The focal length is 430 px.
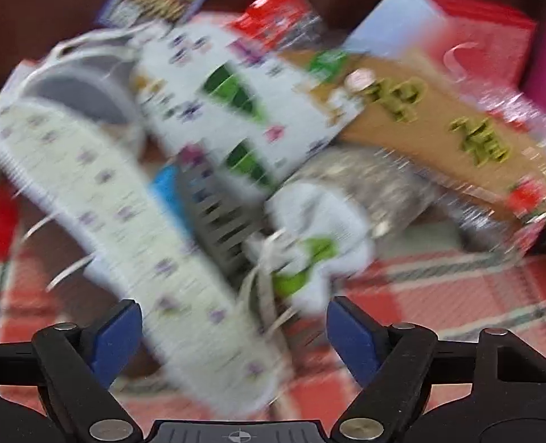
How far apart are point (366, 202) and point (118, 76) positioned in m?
0.17

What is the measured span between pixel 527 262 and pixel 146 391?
28.3 centimetres

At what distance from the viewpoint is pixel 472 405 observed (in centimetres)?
6.6

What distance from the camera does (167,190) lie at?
23.2 centimetres

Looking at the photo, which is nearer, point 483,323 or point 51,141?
point 51,141

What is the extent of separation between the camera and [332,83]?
0.883ft

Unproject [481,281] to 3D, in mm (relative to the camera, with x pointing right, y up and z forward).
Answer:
(148, -43, 273)

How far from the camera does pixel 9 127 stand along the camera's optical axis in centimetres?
19.7

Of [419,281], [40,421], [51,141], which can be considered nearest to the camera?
[40,421]

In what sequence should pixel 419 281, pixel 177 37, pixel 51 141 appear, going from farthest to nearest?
pixel 419 281 → pixel 177 37 → pixel 51 141

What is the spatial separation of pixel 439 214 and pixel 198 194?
188mm

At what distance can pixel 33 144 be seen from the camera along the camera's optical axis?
198mm

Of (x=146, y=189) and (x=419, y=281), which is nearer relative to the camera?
(x=146, y=189)

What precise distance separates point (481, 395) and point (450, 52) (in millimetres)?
256

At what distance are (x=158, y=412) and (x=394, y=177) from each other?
17.9 centimetres

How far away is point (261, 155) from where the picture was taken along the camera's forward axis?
0.23 metres

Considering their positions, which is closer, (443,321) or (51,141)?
(51,141)

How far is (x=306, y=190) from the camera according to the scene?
0.683ft

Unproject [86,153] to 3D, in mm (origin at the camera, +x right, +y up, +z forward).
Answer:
(-103, 37, 217)

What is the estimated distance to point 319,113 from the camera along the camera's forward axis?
0.773 ft

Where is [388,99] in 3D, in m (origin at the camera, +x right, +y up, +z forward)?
(0.074, 0.076, 0.254)

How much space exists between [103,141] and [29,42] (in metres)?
0.14

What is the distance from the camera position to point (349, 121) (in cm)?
24.8
